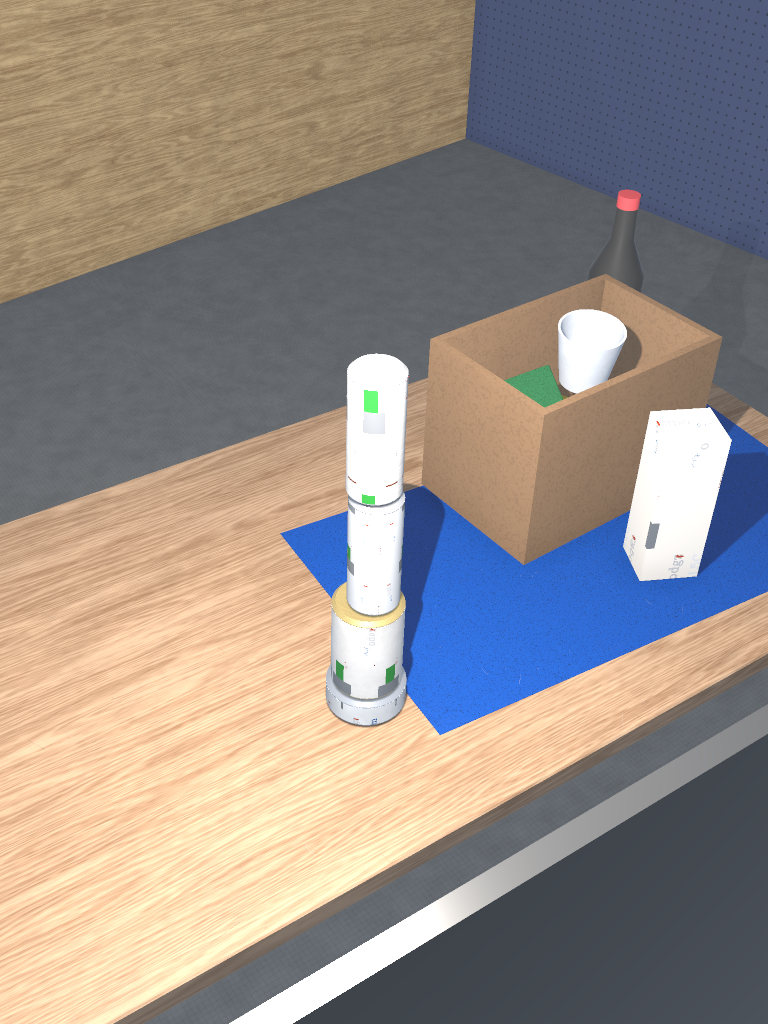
depth to the box at (675, 492) (centimeters) ... 136
shallower of the can at (365, 648) and the spot at pixel (552, 499) ... can at (365, 648)
camera-nearest of the cup at (592, 335) and the spot at pixel (690, 305) ... cup at (592, 335)
estimated 3D distance, the cup at (592, 335) to the can at (365, 648) (centimeters) ... 57
estimated 3D distance, the spot at pixel (552, 499) to the box at (675, 492) (centimeters) ... 15
